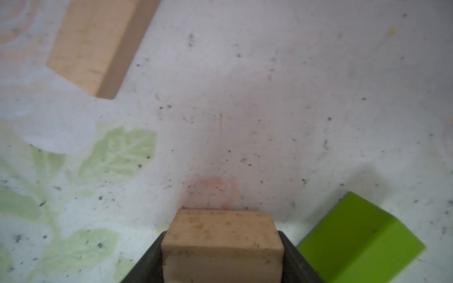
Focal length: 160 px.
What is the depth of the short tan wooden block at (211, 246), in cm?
7.9
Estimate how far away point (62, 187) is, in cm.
9.9
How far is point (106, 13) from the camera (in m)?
0.07
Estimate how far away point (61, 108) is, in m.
0.09
